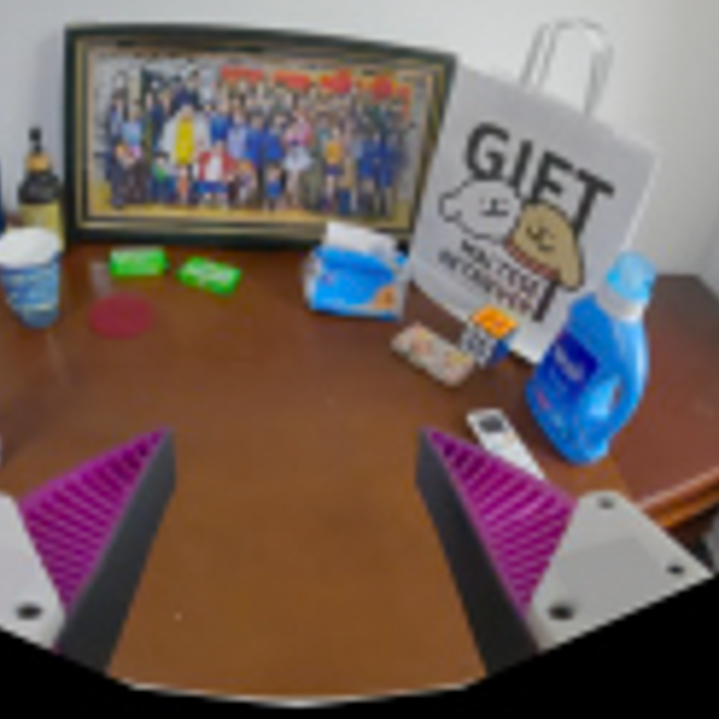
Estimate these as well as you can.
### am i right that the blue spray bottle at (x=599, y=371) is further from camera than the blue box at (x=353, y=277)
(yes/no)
no

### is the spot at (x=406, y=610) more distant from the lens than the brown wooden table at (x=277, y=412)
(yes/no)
no

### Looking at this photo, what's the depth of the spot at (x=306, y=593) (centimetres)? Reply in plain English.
In this image, the depth of the spot at (x=306, y=593) is roughly 42 centimetres.

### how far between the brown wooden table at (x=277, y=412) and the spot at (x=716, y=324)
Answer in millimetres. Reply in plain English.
As the crow flies, the brown wooden table at (x=277, y=412) to the spot at (x=716, y=324) is 1032 millimetres.

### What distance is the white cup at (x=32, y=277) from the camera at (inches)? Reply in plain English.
In camera coordinates, the white cup at (x=32, y=277) has a depth of 20 inches.

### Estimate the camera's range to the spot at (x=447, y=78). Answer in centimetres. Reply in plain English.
The spot at (x=447, y=78) lies at roughly 71 centimetres from the camera.

